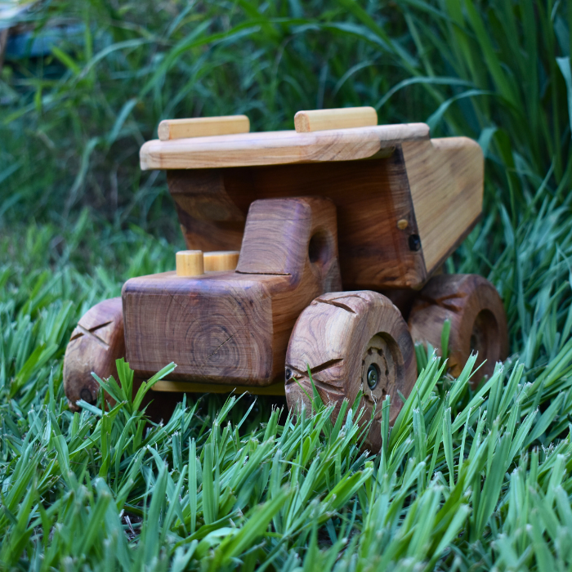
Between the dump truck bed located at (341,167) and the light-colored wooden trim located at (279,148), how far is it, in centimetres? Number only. 5.2
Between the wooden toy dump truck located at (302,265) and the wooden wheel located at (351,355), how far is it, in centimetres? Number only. 7.0
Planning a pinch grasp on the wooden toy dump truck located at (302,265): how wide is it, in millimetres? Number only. 227
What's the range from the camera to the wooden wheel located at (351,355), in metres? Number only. 0.598
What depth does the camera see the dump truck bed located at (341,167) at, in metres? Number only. 0.660
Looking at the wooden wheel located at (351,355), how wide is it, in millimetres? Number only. 83
